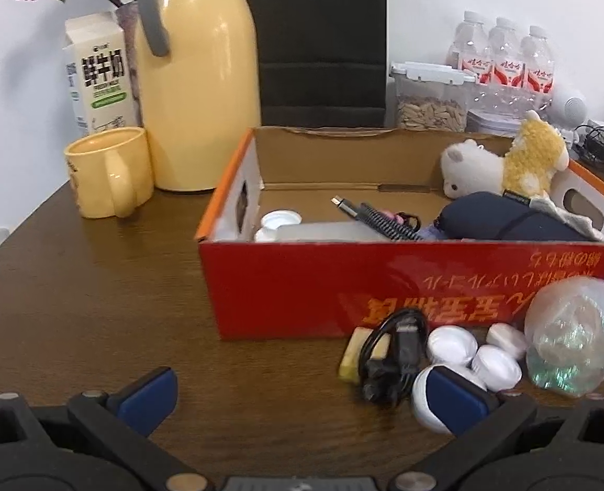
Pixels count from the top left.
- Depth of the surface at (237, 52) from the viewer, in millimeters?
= 380
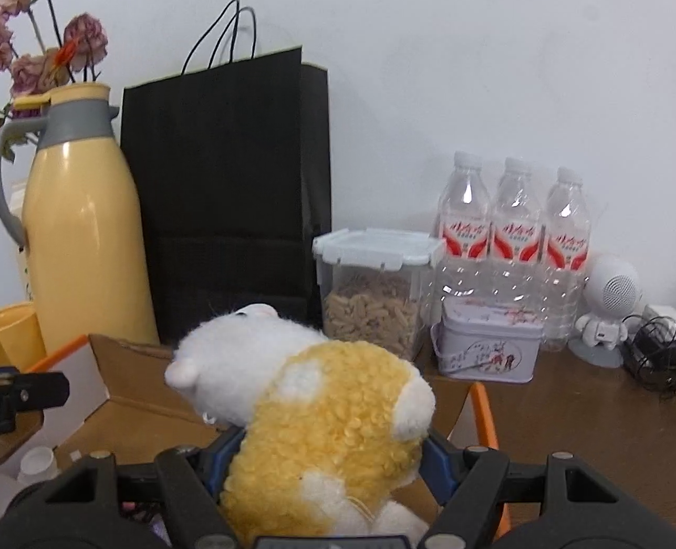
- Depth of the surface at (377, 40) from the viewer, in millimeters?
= 434
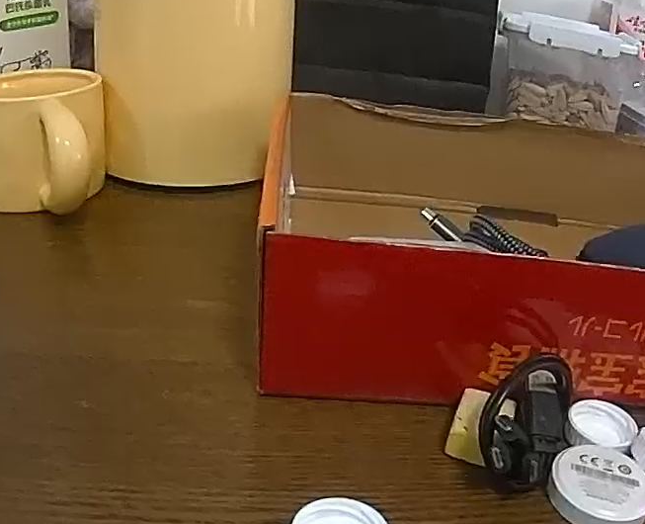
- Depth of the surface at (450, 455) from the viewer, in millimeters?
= 264
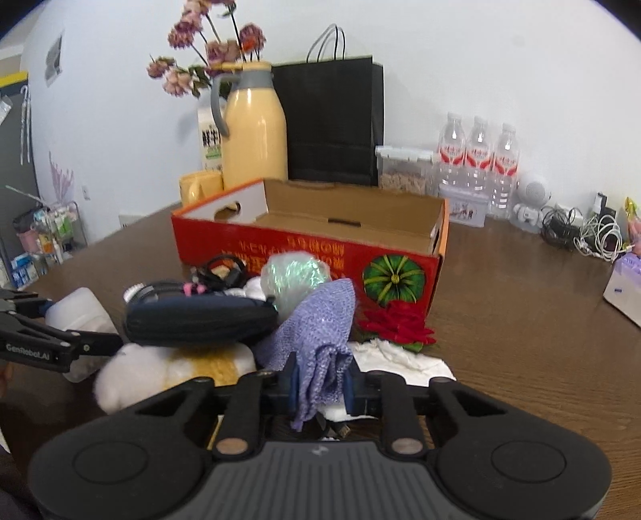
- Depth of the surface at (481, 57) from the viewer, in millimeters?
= 444
